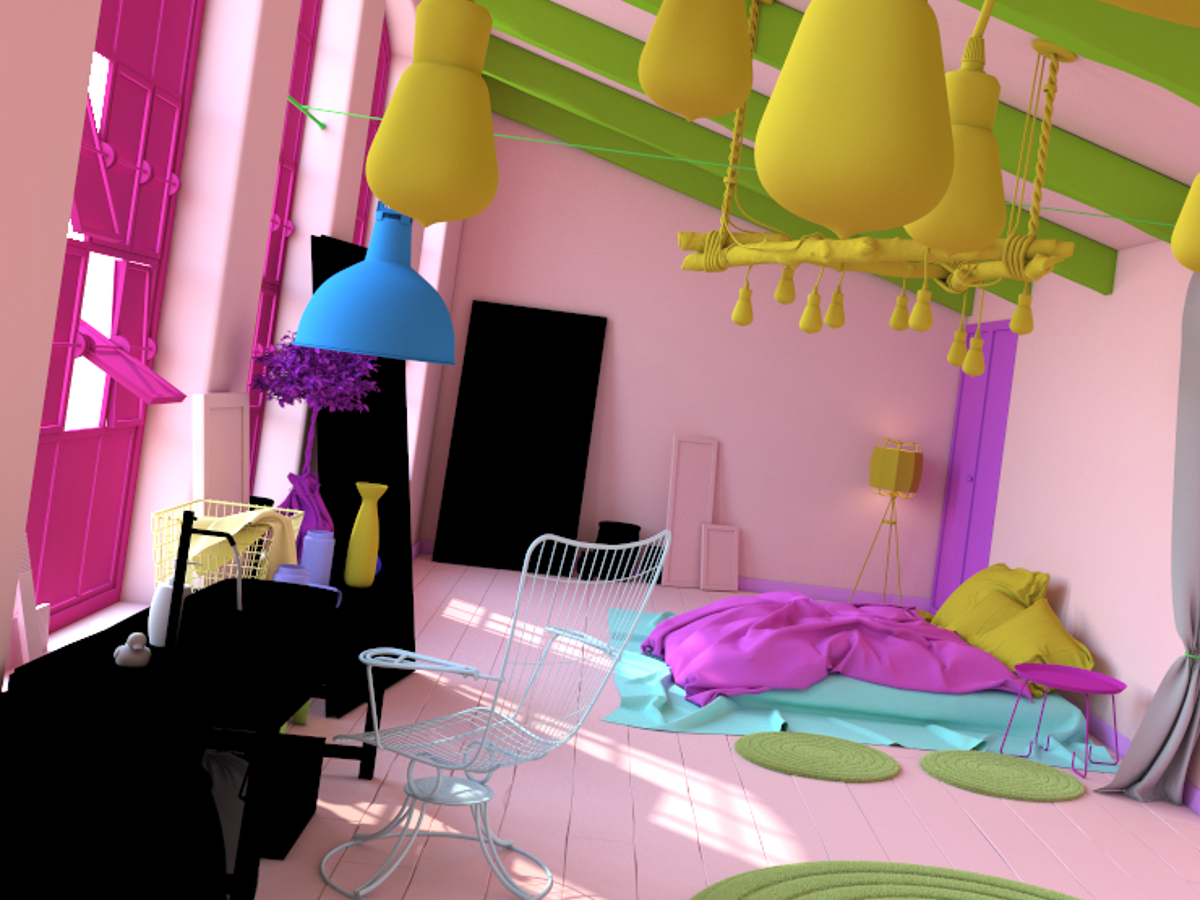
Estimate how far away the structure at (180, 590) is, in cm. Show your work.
Edge pixels: (187, 509), (176, 647)
Physical size ≈ 38.4 cm
Apparent size = sqrt((187 - 176)^2 + (647 - 509)^2) = 138 px
Focal length ≈ 1440 px
Distance = focal length * physical size / apparent size = 1440 * 38.4 / 138 = 400.7 cm
